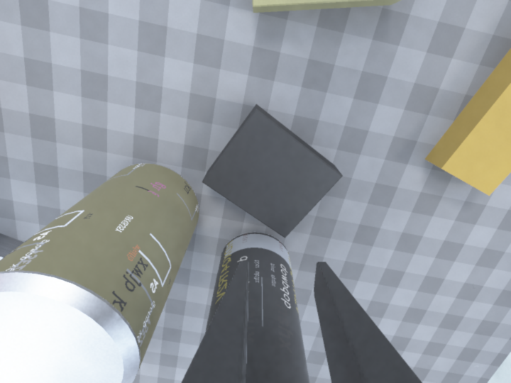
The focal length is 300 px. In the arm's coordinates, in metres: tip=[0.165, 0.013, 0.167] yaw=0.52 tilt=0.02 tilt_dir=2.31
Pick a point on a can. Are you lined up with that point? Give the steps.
Can: pixel (266, 308)
Where the gripper would land: (273, 198)
Gap right in the image ≈ -0.004 m
Gap up in the image ≈ -0.036 m
Image right, in the arm's axes = (cos(yaw), sin(yaw)) = (cos(0.52), sin(0.52)) = (0.868, 0.497)
Image up, in the arm's axes = (-sin(yaw), cos(yaw)) = (-0.497, 0.868)
Move = gap right · image right + gap up · image up = -0.004 · (0.868, 0.497) + (-0.036) · (-0.497, 0.868) = (0.014, -0.033) m
Target = tip + move = (0.165, 0.013) + (0.014, -0.033) = (0.179, -0.020) m
Length of the move = √(0.014² + (-0.033)²) = 0.036 m
Lined up (within 0.02 m)? 0.036 ≥ 0.02, so no
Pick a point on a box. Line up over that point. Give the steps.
Box: pixel (271, 172)
Where the gripper would land: (273, 198)
Gap right in the image ≈ -0.002 m
Gap up in the image ≈ 0.017 m
Image right, in the arm's axes = (cos(yaw), sin(yaw)) = (cos(0.52), sin(0.52)) = (0.868, 0.497)
Image up, in the arm's axes = (-sin(yaw), cos(yaw)) = (-0.497, 0.868)
Move = gap right · image right + gap up · image up = -0.002 · (0.868, 0.497) + 0.017 · (-0.497, 0.868) = (-0.010, 0.014) m
Target = tip + move = (0.165, 0.013) + (-0.010, 0.014) = (0.155, 0.027) m
Length of the move = √((-0.010)² + 0.014²) = 0.017 m
Lined up already (within 0.02 m)? 0.017 < 0.02, so yes
